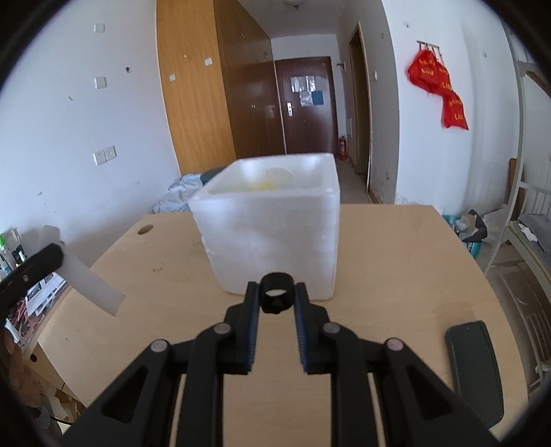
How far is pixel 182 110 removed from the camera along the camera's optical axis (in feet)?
4.614

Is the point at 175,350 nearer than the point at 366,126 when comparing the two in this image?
Yes

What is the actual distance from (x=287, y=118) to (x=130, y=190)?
10.360 ft

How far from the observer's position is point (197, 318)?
0.906 feet

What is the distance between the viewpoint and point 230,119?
143.5 centimetres

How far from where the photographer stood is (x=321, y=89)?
3038 mm

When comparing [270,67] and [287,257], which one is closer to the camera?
[287,257]

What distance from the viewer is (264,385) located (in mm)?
187

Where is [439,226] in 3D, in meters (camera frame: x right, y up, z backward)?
(0.378, 0.018, -0.380)

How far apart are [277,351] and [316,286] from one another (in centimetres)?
9.7

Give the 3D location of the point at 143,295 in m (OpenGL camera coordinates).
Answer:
(-0.245, -0.114, -0.322)

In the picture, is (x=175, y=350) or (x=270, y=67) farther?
(x=270, y=67)

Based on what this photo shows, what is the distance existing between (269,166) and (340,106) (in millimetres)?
3728

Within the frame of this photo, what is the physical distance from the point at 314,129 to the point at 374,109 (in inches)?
79.67

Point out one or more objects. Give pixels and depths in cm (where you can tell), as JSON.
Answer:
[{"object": "white foam box", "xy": [272, 241], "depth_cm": 23.4}, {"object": "ridged black ring", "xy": [277, 295]}]

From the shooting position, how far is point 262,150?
2351mm

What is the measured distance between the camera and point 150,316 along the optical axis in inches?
11.02

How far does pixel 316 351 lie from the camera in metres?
0.069
